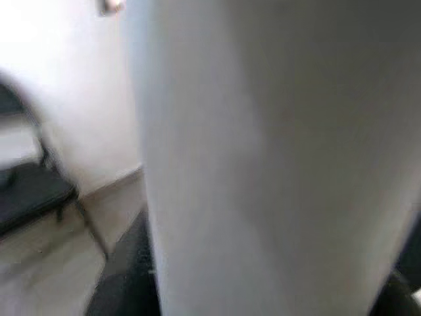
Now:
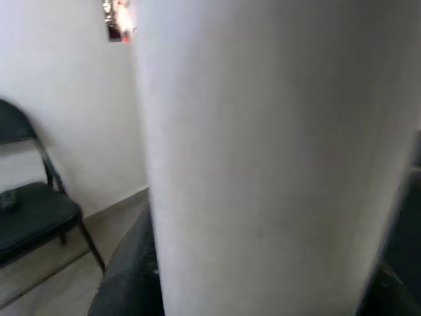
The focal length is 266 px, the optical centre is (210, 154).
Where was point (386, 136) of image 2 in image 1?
out of view
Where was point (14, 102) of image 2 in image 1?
[5, 75]
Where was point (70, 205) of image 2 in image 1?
[66, 184]
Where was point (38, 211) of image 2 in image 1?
[33, 188]
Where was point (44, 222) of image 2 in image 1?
[39, 199]
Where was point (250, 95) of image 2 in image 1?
out of view
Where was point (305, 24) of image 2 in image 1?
out of view
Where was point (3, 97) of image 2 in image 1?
out of view
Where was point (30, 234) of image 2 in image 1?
[26, 211]
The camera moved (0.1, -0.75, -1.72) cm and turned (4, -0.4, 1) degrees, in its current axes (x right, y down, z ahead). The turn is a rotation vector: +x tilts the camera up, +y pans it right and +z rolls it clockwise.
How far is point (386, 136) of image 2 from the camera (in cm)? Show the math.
In image 1: out of view, so can't triangulate
Depth ≈ 4.9 cm
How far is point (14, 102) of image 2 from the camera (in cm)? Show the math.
In image 1: (5, 75)
Lens distortion: small
With the camera's turn undone = (5, 75) rotated by (-4, 0.4, -1) degrees = (10, 99)
Parallax in x = 10 - 14 = -4 px, too small to triangulate
Depth ≈ 87.5 cm
